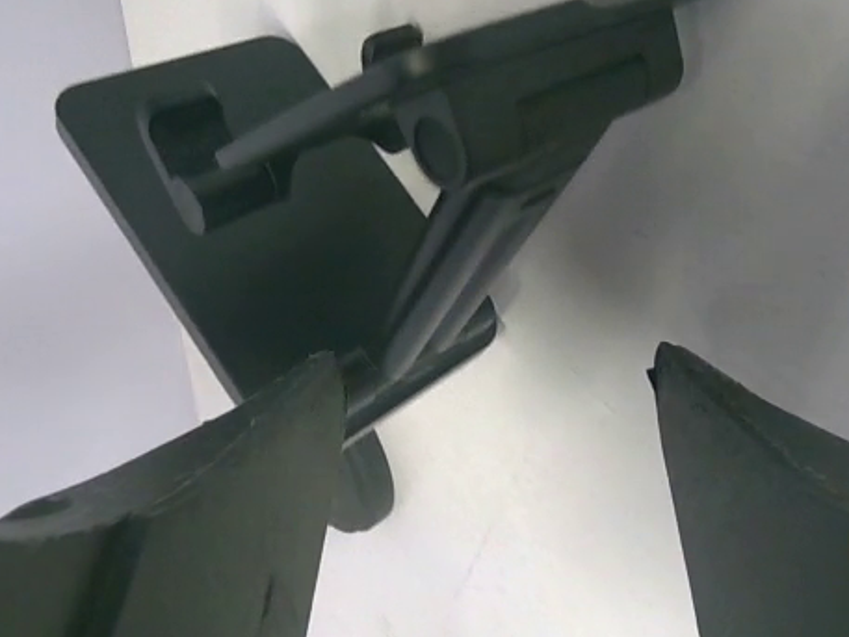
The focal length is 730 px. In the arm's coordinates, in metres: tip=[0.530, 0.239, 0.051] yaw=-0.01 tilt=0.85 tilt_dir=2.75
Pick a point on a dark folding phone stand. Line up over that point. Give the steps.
Dark folding phone stand: at (235, 205)
Going straight down, the gripper lands at: (611, 292)
Error right in the image ≈ -0.044 m
Error up in the image ≈ 0.031 m
Image right, in the arm's axes = (cos(yaw), sin(yaw)) = (cos(-0.01), sin(-0.01)) = (1.000, -0.010)
Image up, in the arm's axes = (-sin(yaw), cos(yaw)) = (0.010, 1.000)
Move = error right × image right + error up × image up = -0.044 × (1.000, -0.010) + 0.031 × (0.010, 1.000) = (-0.044, 0.031) m
New position = tip + move = (0.530, 0.239) + (-0.044, 0.031) = (0.486, 0.270) m
Length of the move = √((-0.044)² + 0.031²) = 0.054 m
Lined up to begin with (within 0.02 m)? 0.054 ≥ 0.02, so no
